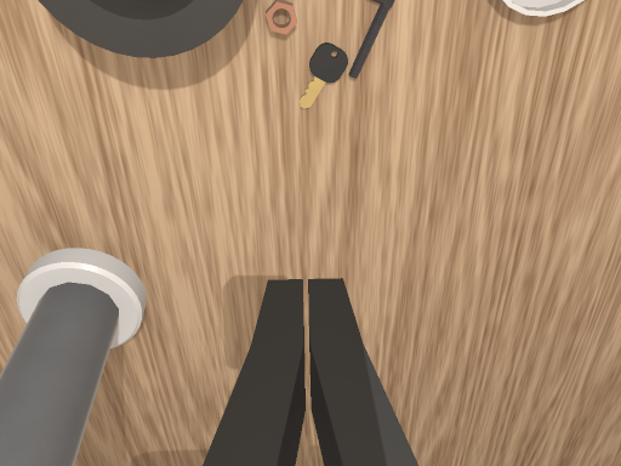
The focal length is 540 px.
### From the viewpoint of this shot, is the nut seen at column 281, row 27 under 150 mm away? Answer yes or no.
no

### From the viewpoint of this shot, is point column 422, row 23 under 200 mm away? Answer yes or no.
no

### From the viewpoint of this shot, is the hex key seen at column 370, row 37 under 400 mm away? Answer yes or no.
yes

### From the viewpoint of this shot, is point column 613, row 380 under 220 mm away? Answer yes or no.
no

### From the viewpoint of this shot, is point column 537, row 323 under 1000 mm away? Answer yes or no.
yes

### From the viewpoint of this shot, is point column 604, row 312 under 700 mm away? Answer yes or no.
yes

